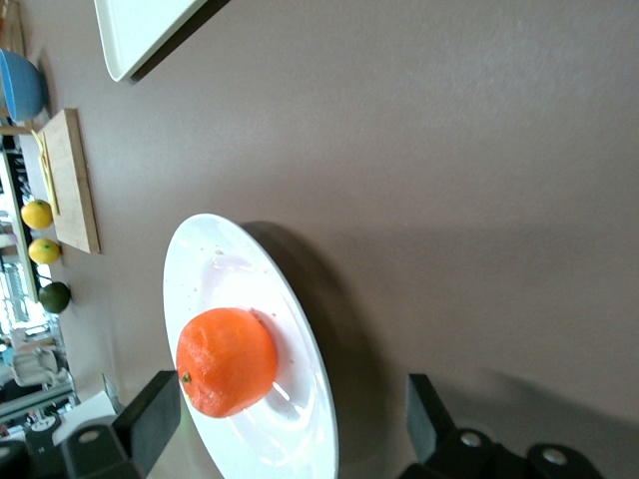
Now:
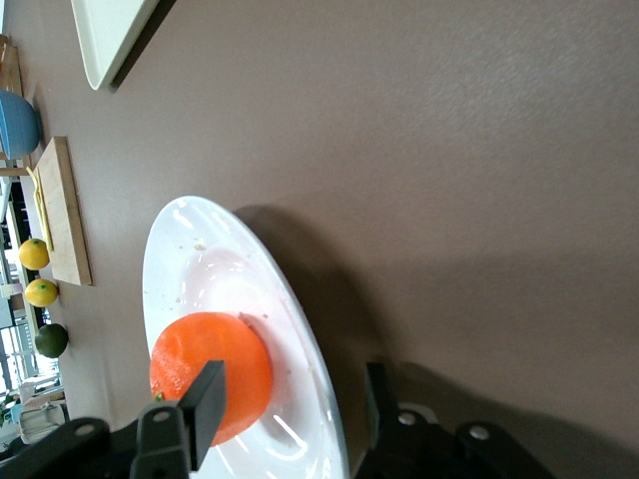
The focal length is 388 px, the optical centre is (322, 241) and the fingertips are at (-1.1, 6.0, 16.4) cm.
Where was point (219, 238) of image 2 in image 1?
[234, 247]
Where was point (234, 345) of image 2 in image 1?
[248, 340]
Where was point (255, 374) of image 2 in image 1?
[263, 362]
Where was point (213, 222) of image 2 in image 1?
[229, 235]
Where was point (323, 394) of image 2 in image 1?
[325, 388]
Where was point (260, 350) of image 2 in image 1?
[267, 342]
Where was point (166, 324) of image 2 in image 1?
[190, 316]
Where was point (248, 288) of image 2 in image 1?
[260, 290]
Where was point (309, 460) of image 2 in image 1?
[305, 432]
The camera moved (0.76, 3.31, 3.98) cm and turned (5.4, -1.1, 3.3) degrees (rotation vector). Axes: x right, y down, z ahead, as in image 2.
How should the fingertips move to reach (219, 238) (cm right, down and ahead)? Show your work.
In image 1: (234, 247)
Lens distortion: small
With the camera's turn undone = (234, 247) rotated by (-5.4, 1.1, -3.3) degrees = (243, 288)
Disparity in y = 288 - 238 = 50 px
Pixels from centre = 288 - 241 = 47 px
Depth = (focal length * move down - pixels from centre * move ahead) / disparity = (388 * 3.31 - 47 * 3.98) / 50 = (1284.28 - 187.06) / 50 = 1097.22 / 50 = 21.9 cm
Right of the camera = (x - centre x) * depth / focal length = (219 - 322) * 21.9 / 388 = -5.8 cm
Down from the camera = (y - centre y) * depth / focal length = (238 - 241) * 21.9 / 388 = -0.2 cm
From the fingertips = (right, down, depth) - fingertips = (-5.8, -0.2, 21.9) - (-1.1, 6.0, 16.4) = (-4.7, -6.2, 5.5) cm
Between the fingers? no
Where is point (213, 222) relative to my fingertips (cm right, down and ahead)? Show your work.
In image 1: (229, 235)
Lens distortion: small
With the camera's turn undone = (229, 235) rotated by (-5.4, 1.1, -3.3) degrees = (237, 277)
Disparity in y = 277 - 222 = 55 px
Pixels from centre = 277 - 241 = 36 px
Depth = (focal length * move down - pixels from centre * move ahead) / disparity = (388 * 3.31 - 36 * 3.98) / 55 = (1284.28 - 143.28) / 55 = 1141 / 55 = 20.7 cm
Right of the camera = (x - centre x) * depth / focal length = (213 - 322) * 20.7 / 388 = -5.8 cm
Down from the camera = (y - centre y) * depth / focal length = (222 - 241) * 20.7 / 388 = -1.0 cm
From the fingertips = (right, down, depth) - fingertips = (-5.8, -1.0, 20.7) - (-1.1, 6.0, 16.4) = (-4.7, -7.0, 4.3) cm
Between the fingers? no
